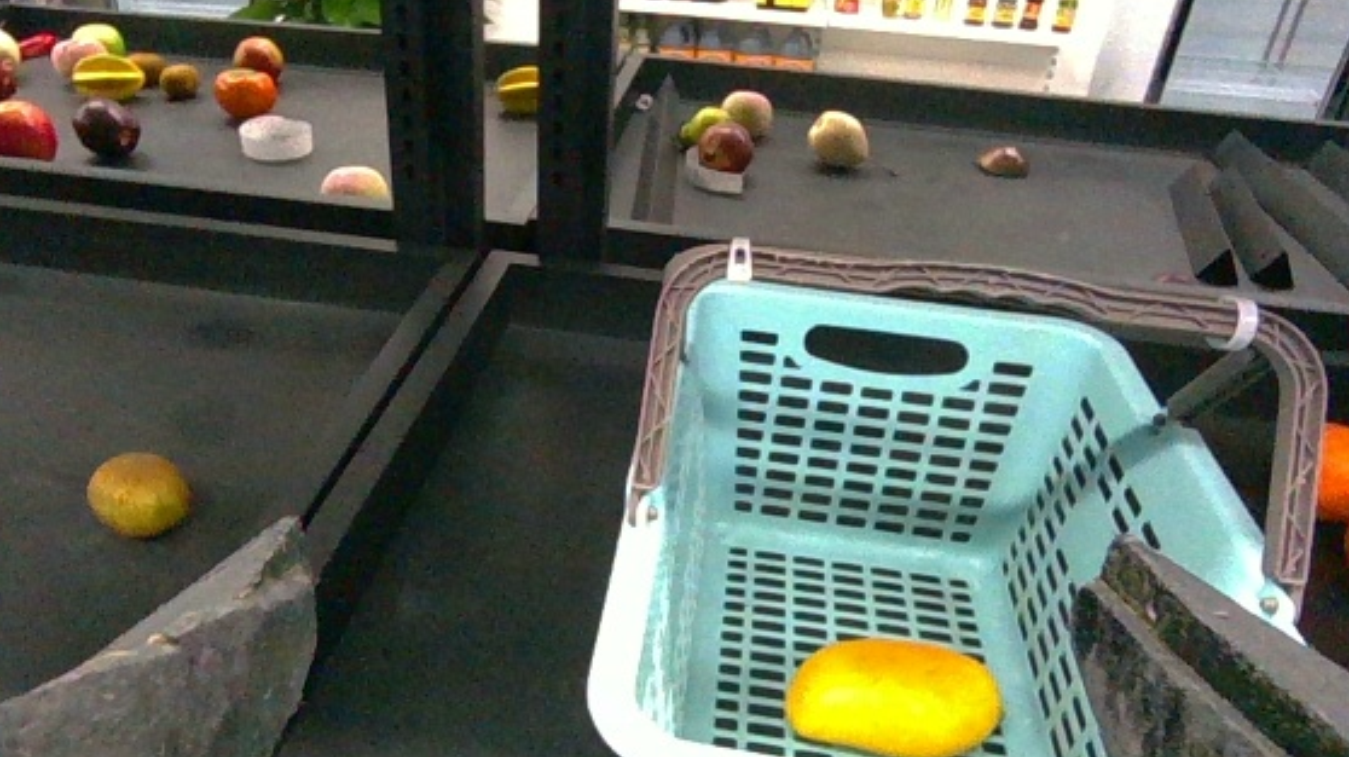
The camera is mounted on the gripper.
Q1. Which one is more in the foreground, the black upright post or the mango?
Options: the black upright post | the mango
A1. the mango

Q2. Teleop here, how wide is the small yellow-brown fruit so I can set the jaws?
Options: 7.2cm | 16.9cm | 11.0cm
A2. 7.2cm

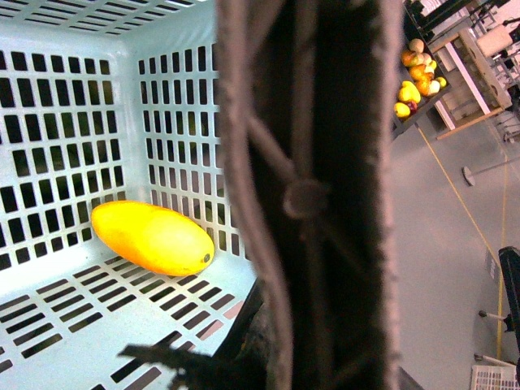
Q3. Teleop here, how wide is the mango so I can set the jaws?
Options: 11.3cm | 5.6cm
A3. 5.6cm

